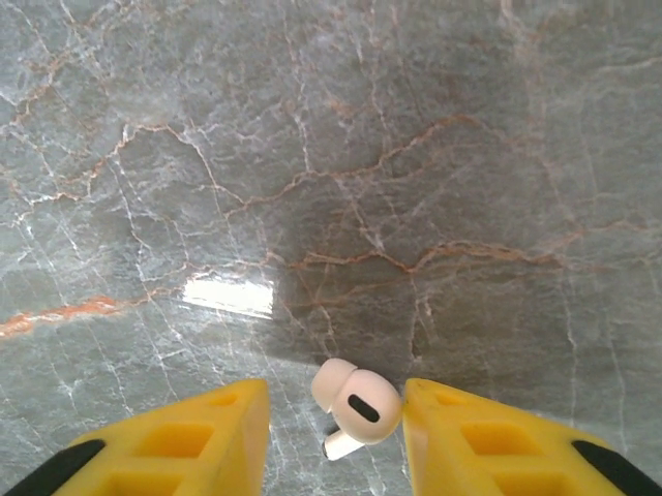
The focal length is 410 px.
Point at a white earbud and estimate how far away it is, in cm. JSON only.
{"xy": [364, 403], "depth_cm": 9.2}
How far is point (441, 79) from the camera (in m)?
0.076
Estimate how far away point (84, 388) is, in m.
0.125
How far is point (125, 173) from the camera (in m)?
0.097
